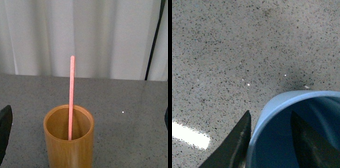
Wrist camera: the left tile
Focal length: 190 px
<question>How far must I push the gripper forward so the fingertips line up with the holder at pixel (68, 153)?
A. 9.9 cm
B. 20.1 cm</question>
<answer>A</answer>
